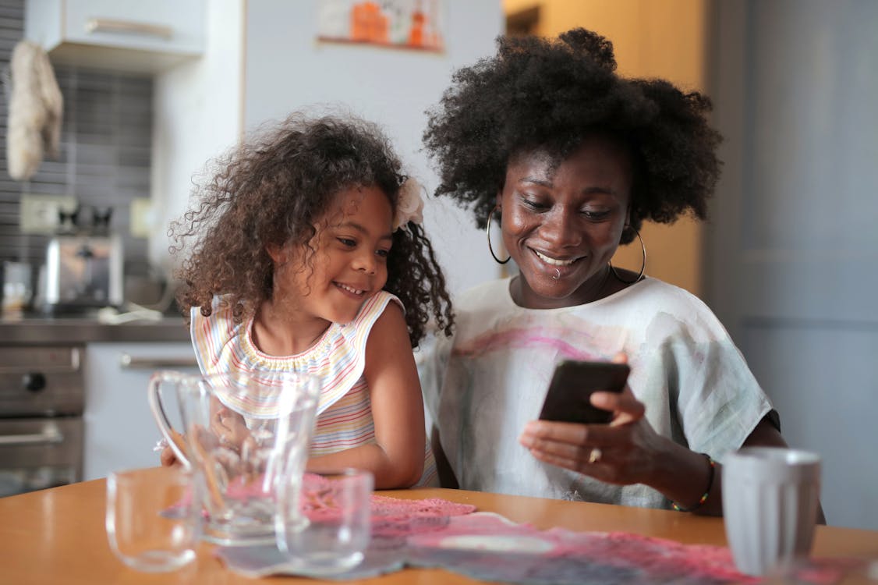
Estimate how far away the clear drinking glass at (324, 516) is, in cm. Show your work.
Edge pixels: (326, 474), (325, 572)
Real size ≈ 8.1 cm
Size in pixels = √((326 - 325)² + (572 - 474)²) = 98 px
Focal length ≈ 960 px
Distance = focal length · real size / size in pixels = 960 · 8.1 / 98 = 79.3 cm
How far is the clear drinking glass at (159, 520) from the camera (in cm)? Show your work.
Edge pixels: (158, 467), (158, 573)
Real size ≈ 8.6 cm
Size in pixels = 573 - 467 = 106 px
Distance = focal length · real size / size in pixels = 960 · 8.6 / 106 = 77.9 cm
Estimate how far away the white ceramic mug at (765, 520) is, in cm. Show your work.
Edge pixels: (765, 447), (765, 576)
Real size ≈ 10.4 cm
Size in pixels = 576 - 447 = 129 px
Distance = focal length · real size / size in pixels = 960 · 10.4 / 129 = 77.4 cm
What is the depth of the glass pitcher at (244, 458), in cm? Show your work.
Edge pixels: (231, 373), (231, 544)
Real size ≈ 15.7 cm
Size in pixels = 544 - 373 = 171 px
Distance = focal length · real size / size in pixels = 960 · 15.7 / 171 = 88.1 cm
